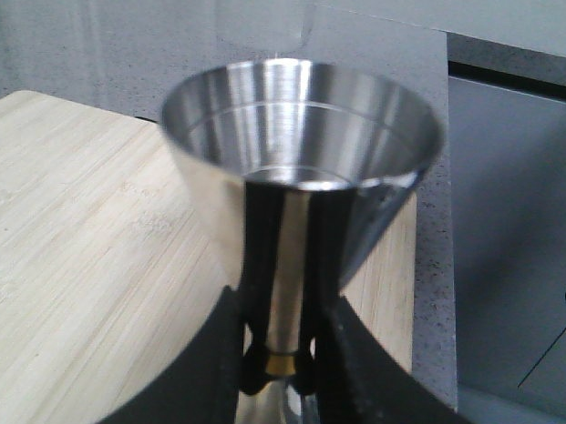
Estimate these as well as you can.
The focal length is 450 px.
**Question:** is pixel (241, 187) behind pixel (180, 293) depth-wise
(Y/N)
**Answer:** N

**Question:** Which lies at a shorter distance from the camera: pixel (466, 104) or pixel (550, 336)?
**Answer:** pixel (466, 104)

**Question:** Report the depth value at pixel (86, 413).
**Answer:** 15.2 centimetres

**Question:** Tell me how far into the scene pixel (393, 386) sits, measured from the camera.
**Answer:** 7.3 centimetres

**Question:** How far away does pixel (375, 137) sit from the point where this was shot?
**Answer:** 10.9 centimetres

